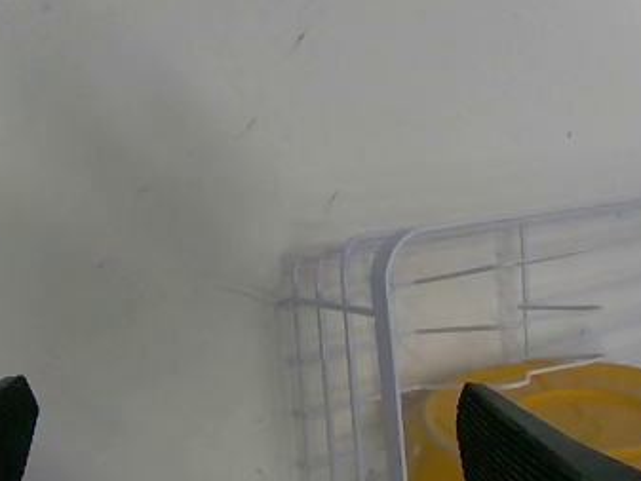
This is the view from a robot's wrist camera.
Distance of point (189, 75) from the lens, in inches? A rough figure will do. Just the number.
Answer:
14
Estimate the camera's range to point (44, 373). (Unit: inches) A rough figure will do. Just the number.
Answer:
13
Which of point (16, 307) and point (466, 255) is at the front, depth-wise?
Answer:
point (16, 307)
